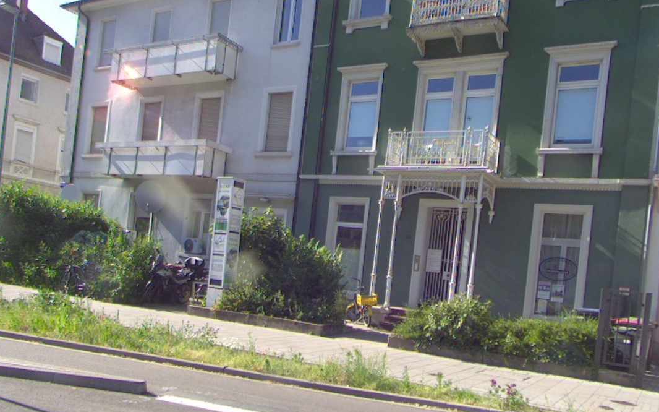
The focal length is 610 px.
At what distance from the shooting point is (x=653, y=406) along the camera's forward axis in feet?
28.6

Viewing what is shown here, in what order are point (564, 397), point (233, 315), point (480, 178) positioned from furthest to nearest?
point (480, 178)
point (233, 315)
point (564, 397)

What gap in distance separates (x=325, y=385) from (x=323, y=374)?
667 millimetres

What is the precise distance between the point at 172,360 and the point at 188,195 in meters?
14.6

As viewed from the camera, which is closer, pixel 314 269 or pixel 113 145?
pixel 314 269

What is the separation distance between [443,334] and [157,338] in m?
5.49

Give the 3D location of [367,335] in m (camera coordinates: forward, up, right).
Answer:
(14.61, -3.02, 0.92)

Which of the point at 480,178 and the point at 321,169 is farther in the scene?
the point at 321,169

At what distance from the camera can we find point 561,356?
35.2 ft

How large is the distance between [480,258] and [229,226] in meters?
6.78

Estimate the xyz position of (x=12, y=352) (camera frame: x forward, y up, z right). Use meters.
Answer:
(7.95, -1.88, -4.27)

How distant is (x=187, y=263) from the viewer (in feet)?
72.4

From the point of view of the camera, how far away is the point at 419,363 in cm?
1075

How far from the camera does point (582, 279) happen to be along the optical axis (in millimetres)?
15213

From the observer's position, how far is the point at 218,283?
50.4 feet

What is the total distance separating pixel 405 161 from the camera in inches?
662

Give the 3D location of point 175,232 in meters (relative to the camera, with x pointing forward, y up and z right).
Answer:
(22.60, -0.94, -5.73)

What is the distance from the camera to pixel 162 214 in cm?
2306

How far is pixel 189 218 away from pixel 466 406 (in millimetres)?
16650

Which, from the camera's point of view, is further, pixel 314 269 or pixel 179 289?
pixel 179 289

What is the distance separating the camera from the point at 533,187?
16132mm

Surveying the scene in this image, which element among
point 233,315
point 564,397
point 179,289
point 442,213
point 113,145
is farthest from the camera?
point 113,145

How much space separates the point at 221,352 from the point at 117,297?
8.14 m
